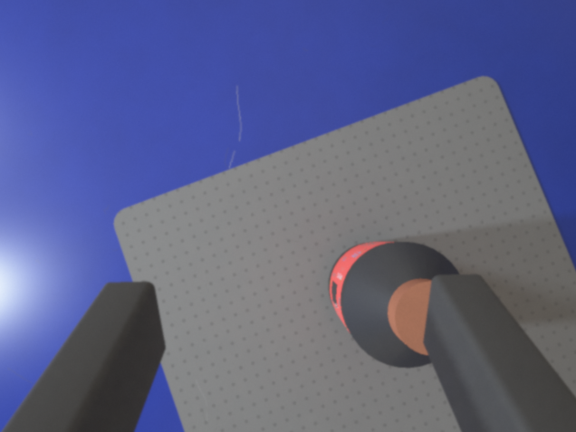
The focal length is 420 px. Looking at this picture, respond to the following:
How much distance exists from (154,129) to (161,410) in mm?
203

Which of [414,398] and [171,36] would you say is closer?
[414,398]

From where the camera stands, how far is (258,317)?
0.30 meters

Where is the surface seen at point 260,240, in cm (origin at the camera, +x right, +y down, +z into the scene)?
(-2.0, 1.8, 30.4)

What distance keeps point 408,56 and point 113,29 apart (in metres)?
0.22

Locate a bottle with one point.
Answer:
(387, 297)

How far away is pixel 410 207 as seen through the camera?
0.998 feet

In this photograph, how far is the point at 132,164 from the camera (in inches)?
12.22

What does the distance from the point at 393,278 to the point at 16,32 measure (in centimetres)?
32.9

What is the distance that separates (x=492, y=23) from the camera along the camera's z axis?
31.4 cm

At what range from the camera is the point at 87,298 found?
304 mm

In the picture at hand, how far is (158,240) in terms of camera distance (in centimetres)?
30.5

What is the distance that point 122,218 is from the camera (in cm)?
30.6

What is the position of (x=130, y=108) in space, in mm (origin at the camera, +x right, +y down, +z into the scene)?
(-117, -80, 313)

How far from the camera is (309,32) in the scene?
1.035 feet

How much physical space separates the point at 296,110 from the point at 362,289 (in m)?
0.16
